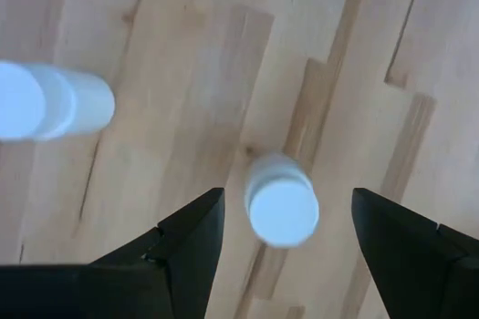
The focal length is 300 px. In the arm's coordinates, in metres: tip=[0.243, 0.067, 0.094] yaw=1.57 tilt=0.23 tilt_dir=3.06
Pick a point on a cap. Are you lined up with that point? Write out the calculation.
Cap: at (10, 94)
Going straight down, the gripper lands at: (288, 182)
Offset right in the picture ≈ -0.125 m
Offset up in the picture ≈ 0.042 m
Picture right, in the arm's axes = (cos(yaw), sin(yaw)) = (cos(1.57), sin(1.57)) = (0.001, 1.000)
Picture up, in the arm's axes = (-sin(yaw), cos(yaw)) = (-1.000, 0.001)
Move = offset right * picture right + offset up * picture up = -0.125 * (0.001, 1.000) + 0.042 * (-1.000, 0.001) = (-0.042, -0.125) m
Goal = tip + move = (0.243, 0.067) + (-0.042, -0.125) = (0.201, -0.058) m
Length of the move = sqrt((-0.042)^2 + (-0.125)^2) = 0.132 m
Lined up (within 0.02 m)? 0.132 >= 0.02, so no
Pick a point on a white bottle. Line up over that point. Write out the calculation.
White bottle: at (43, 101)
Going straight down, the gripper lands at: (288, 182)
Offset right in the picture ≈ -0.112 m
Offset up in the picture ≈ 0.039 m
Picture right, in the arm's axes = (cos(yaw), sin(yaw)) = (cos(1.57), sin(1.57)) = (0.001, 1.000)
Picture up, in the arm's axes = (-sin(yaw), cos(yaw)) = (-1.000, 0.001)
Move = offset right * picture right + offset up * picture up = -0.112 * (0.001, 1.000) + 0.039 * (-1.000, 0.001) = (-0.039, -0.112) m
Goal = tip + move = (0.243, 0.067) + (-0.039, -0.112) = (0.204, -0.045) m
Length of the move = sqrt((-0.039)^2 + (-0.112)^2) = 0.119 m
Lined up before the move (within 0.02 m)? 0.119 >= 0.02, so no
